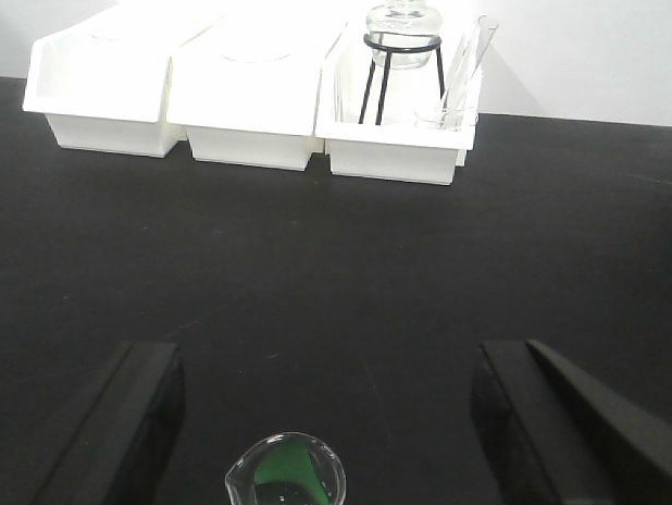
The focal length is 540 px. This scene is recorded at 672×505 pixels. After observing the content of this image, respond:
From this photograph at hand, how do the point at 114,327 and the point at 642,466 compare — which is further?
the point at 114,327

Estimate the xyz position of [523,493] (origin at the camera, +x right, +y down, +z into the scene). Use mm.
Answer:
(29, 37, 84)

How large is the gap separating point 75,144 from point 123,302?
0.289 meters

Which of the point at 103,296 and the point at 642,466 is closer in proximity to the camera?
the point at 642,466

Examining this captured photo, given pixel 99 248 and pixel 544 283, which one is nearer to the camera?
pixel 544 283

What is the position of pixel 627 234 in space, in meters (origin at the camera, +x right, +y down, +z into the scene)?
(0.263, -0.016, 0.492)

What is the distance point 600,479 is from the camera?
0.077 metres

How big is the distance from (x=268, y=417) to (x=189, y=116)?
0.340 meters

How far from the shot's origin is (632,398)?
34.7cm

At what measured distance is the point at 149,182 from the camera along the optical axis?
554mm

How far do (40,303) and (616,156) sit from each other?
0.598 meters

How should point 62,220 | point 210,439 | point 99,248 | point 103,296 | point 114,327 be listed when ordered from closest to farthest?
point 210,439, point 114,327, point 103,296, point 99,248, point 62,220

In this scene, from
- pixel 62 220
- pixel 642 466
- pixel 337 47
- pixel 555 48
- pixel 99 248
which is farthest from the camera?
pixel 555 48

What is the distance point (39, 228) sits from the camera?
0.485 meters

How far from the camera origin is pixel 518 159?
609mm

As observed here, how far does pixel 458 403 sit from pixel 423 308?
0.085 meters

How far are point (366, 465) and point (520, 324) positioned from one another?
16.1cm

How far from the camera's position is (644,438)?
7.6 cm

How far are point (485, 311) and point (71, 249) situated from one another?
13.58 inches

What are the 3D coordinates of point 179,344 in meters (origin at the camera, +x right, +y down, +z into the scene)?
(-0.108, 0.064, 0.375)

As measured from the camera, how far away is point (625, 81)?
26.37 inches

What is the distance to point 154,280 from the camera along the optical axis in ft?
1.408

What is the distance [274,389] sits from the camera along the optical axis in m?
0.347
